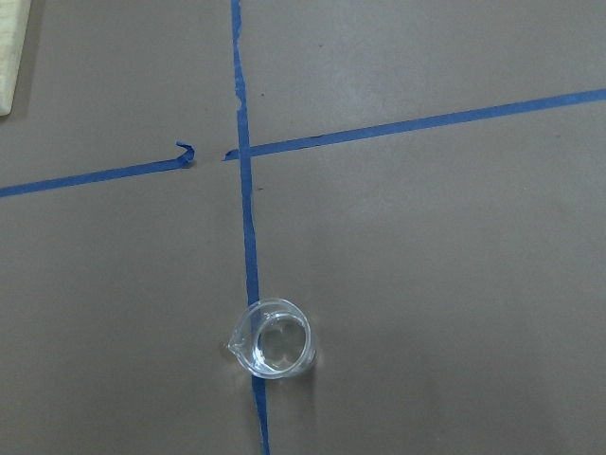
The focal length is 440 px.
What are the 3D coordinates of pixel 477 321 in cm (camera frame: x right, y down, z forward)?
(12.8, 7.0, 32.2)

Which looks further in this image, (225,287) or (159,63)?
(159,63)

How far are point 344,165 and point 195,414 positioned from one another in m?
0.230

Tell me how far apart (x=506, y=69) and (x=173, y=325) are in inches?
14.12

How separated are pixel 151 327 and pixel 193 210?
102 millimetres

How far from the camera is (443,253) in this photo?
0.341 meters

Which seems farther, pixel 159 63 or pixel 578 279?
pixel 159 63

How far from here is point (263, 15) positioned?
17.38 inches

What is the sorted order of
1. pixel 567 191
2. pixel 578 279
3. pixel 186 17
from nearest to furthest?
pixel 578 279, pixel 567 191, pixel 186 17

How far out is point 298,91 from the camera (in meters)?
0.407

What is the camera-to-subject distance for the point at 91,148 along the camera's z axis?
41.5 cm

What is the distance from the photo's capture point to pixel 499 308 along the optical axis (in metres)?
0.323

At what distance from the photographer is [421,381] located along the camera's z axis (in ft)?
1.030

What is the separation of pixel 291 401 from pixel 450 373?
0.382 feet

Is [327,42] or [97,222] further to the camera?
[327,42]

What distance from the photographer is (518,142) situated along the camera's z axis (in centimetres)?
36.3

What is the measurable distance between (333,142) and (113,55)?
25.2cm

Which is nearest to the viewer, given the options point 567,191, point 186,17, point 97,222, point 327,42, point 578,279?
point 578,279

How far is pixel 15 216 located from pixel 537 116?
1.544 feet

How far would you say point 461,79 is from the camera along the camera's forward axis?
0.389m

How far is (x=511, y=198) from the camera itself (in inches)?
13.74

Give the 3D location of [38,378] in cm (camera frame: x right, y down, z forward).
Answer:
(-21.3, 12.2, 34.9)

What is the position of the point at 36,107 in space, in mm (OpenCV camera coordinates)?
(-269, -119, 439)
